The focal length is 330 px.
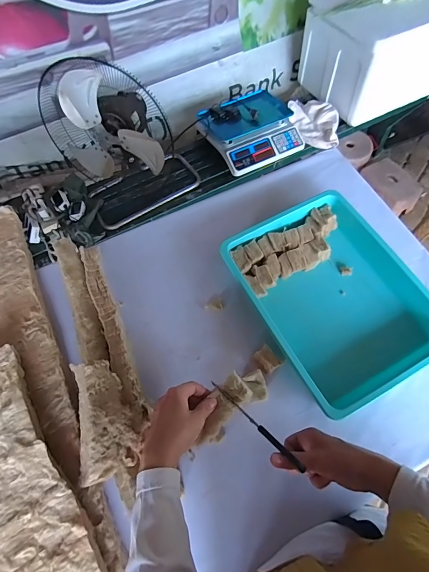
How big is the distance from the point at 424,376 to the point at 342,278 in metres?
0.21

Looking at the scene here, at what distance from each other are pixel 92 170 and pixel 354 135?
4.176ft

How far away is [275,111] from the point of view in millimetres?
1306

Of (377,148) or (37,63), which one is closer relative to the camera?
(37,63)

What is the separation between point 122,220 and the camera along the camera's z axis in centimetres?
125.7

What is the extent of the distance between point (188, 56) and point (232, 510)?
1562mm

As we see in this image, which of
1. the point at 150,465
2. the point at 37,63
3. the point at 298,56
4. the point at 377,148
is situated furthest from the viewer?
the point at 377,148

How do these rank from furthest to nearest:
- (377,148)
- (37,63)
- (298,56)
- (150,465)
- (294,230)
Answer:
(377,148), (298,56), (37,63), (294,230), (150,465)

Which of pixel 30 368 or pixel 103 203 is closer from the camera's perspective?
pixel 30 368

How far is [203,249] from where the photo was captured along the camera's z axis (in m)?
0.67

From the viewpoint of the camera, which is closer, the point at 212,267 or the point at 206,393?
the point at 206,393

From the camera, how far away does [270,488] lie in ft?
1.54

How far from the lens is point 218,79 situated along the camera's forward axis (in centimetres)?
146.1

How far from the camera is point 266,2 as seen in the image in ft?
4.48

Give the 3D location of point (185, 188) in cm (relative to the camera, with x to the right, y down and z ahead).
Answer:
(-11.4, -37.7, 129.0)

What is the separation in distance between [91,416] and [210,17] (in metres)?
1.52

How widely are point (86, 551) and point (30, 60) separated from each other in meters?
1.44

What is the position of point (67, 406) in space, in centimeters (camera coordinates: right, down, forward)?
(-23.0, 18.8, 51.1)

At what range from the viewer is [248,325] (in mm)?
587

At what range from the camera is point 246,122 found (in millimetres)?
1294

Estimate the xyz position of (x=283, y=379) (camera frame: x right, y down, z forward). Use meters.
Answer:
(0.111, 0.150, 0.533)

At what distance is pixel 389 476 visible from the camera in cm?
37.7

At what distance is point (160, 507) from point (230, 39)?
1636mm
